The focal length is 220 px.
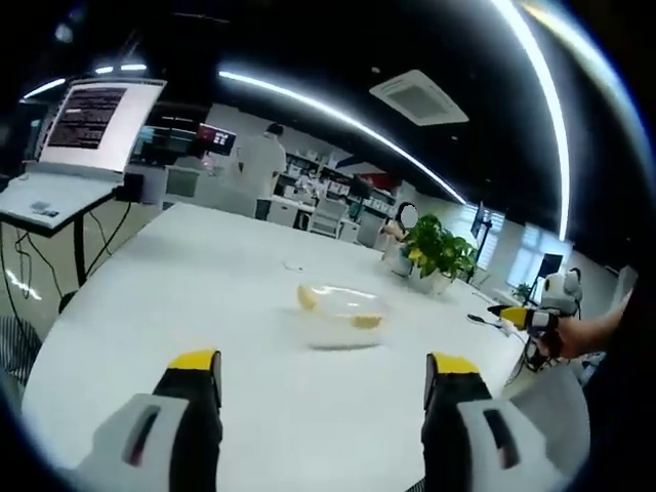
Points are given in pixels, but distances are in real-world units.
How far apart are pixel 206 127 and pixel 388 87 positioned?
8.086 ft

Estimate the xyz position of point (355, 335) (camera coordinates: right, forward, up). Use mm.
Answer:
(52, 339, -133)

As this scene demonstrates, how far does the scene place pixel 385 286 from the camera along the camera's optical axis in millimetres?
779

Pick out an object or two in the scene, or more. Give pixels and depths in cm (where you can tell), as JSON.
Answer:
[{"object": "white table", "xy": [174, 297], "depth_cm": 30.2}, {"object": "stand", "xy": [80, 249]}, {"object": "clear plastic food container", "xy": [339, 316]}]

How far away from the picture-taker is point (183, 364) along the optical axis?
7.7cm

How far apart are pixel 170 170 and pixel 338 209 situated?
2369 mm

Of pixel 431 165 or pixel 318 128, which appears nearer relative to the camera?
pixel 431 165

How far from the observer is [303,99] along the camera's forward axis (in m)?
3.15

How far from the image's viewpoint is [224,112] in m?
4.18

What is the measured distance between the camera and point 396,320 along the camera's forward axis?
528mm

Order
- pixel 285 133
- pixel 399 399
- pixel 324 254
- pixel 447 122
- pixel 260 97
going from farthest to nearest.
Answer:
1. pixel 285 133
2. pixel 260 97
3. pixel 447 122
4. pixel 324 254
5. pixel 399 399

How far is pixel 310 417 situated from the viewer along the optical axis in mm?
198

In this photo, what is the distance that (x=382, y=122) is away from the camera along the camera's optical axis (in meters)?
3.29

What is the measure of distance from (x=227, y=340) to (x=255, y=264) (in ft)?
1.04

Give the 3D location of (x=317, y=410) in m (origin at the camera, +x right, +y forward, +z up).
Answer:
(-0.007, 0.211, -0.186)

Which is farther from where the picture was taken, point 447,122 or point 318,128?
point 318,128

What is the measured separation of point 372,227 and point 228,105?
4816mm

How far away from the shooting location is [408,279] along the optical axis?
1.02 metres
